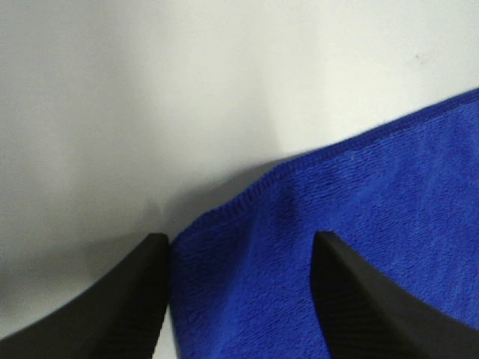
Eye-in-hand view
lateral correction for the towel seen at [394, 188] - right
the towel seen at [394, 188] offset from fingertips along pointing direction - 5.8 cm
